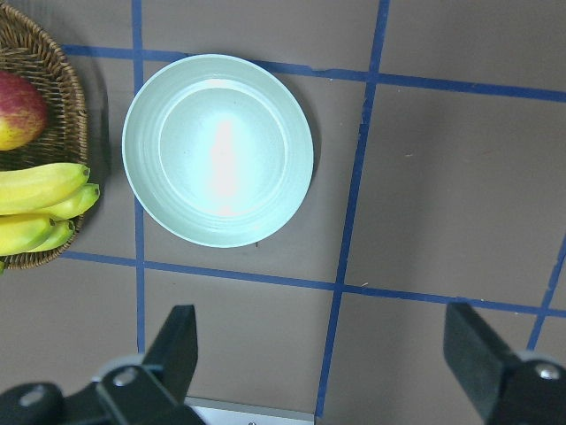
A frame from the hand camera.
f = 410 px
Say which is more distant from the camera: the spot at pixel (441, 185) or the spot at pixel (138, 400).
the spot at pixel (441, 185)

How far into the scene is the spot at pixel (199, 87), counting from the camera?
approx. 41.7 centimeters

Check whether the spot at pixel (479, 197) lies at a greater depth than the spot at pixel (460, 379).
yes

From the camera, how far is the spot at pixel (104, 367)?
approx. 54.9 centimeters

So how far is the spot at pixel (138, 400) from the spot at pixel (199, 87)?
approx. 37.2 centimeters

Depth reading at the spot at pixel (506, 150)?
approx. 42.5 centimeters

